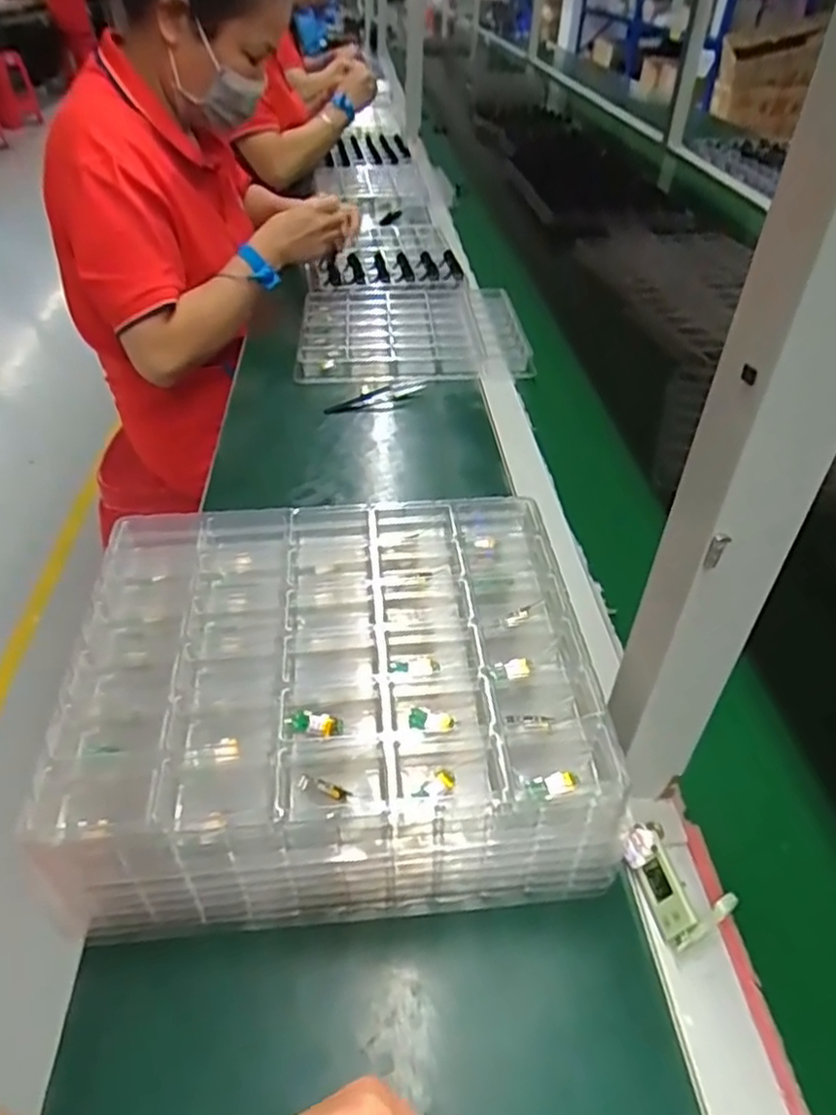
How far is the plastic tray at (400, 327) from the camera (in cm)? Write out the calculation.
Opposite edges: (297, 344), (525, 335)
Physical size ≈ 31.3 cm
Apparent size = √((525 − 297)² + (344 − 335)²) = 228 px
Focal length ≈ 720 px
Distance from the camera = focal length × physical size / apparent size = 720 × 31.3 / 228 = 98.8 cm
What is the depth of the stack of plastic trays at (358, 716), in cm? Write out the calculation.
Opposite edges: (35, 768), (626, 768)
Physical size ≈ 37.3 cm
Apparent size = 626 − 35 = 591 px
Distance from the camera = focal length × physical size / apparent size = 720 × 37.3 / 591 = 45.4 cm
